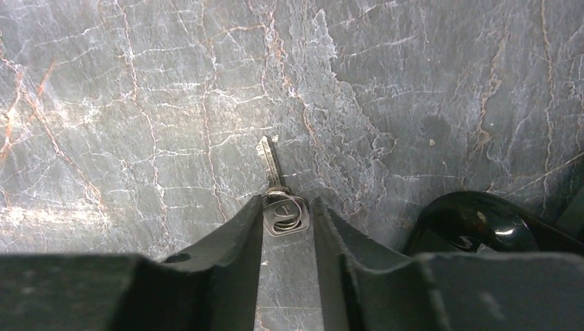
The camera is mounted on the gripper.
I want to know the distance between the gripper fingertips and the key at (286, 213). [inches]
I'd put it at 0.3 inches.
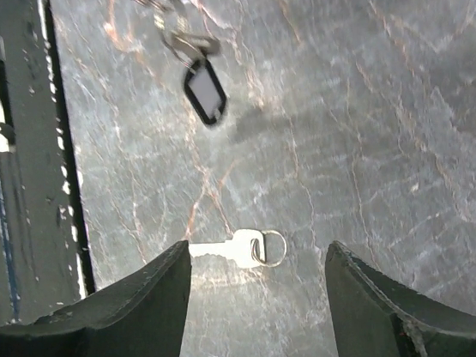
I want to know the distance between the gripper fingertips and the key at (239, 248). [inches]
I'd put it at 3.7 inches.
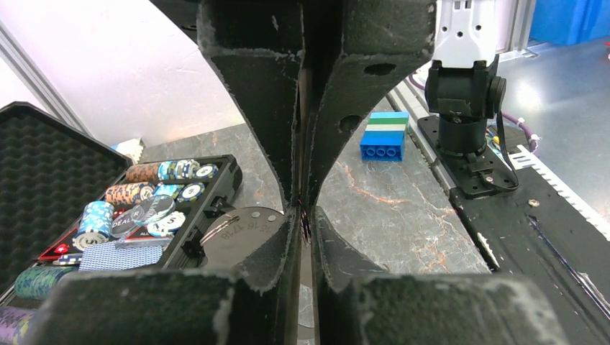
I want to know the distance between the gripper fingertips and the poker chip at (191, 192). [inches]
I'd put it at 13.6 inches.
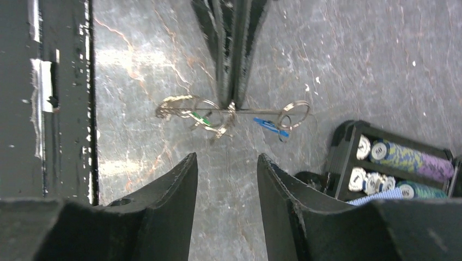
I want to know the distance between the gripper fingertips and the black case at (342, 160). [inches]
I'd put it at 10.7 inches.
